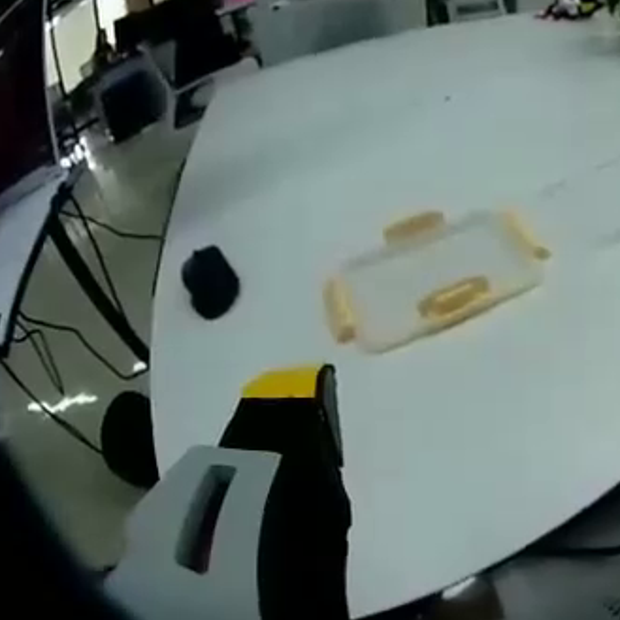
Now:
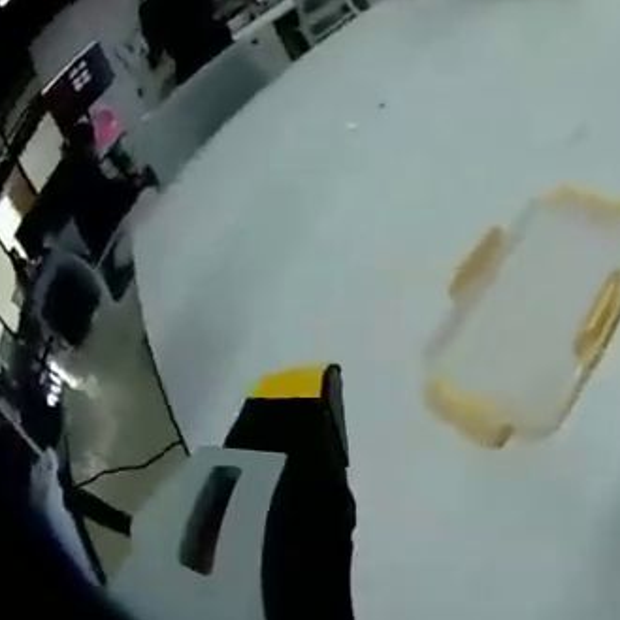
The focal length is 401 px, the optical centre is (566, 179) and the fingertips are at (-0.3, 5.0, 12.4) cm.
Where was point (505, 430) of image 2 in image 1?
[348, 332]
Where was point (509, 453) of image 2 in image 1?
[342, 347]
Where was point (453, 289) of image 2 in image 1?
[387, 234]
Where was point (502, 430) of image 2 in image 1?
[345, 330]
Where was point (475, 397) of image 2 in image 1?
[349, 304]
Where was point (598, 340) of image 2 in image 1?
[444, 316]
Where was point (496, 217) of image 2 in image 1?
[447, 206]
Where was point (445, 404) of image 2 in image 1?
[332, 299]
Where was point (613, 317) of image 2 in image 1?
[466, 310]
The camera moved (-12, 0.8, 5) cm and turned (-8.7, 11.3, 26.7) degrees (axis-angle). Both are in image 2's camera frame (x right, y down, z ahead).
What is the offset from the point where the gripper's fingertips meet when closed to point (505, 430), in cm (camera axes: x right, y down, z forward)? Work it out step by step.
In image 1: (348, 332)
Lens distortion: too large to triangulate
Estimated depth: about 20.9 cm
Right of the camera: about -3.7 cm
Down from the camera: about 15.4 cm
Offset = (right, down, depth) - fingertips = (-3.7, 15.4, 20.9) - (-0.3, 5.0, 12.4) = (-3.4, 10.4, 8.5) cm
Between the fingers? no
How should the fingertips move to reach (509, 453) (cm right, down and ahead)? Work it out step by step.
In image 1: (342, 347)
Lens distortion: too large to triangulate
Estimated depth: about 19.8 cm
Right of the camera: about -3.4 cm
Down from the camera: about 16.4 cm
Offset = (right, down, depth) - fingertips = (-3.4, 16.4, 19.8) - (-0.3, 5.0, 12.4) = (-3.1, 11.4, 7.4) cm
Between the fingers? no
